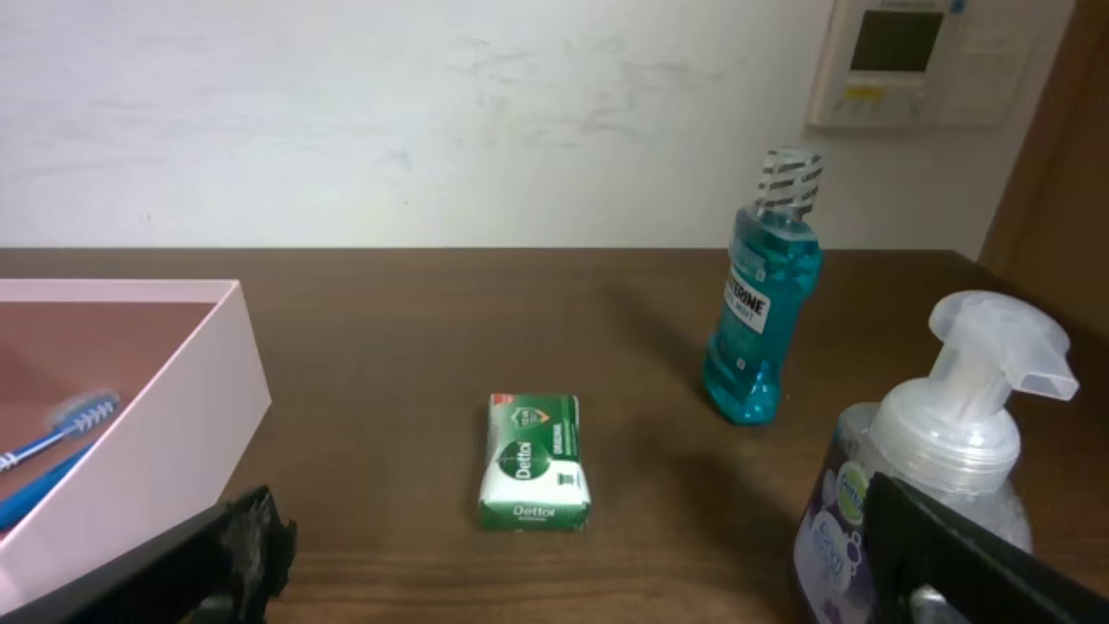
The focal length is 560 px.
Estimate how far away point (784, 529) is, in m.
0.305
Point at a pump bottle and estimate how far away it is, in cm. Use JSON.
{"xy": [938, 439], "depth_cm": 19.2}
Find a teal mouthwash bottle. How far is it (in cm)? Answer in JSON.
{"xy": [775, 253], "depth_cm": 32.9}
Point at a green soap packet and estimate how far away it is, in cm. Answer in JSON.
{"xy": [532, 484], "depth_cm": 29.0}
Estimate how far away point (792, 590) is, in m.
0.273
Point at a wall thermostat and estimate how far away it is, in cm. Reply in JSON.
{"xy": [891, 35], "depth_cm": 54.6}
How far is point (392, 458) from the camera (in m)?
0.340
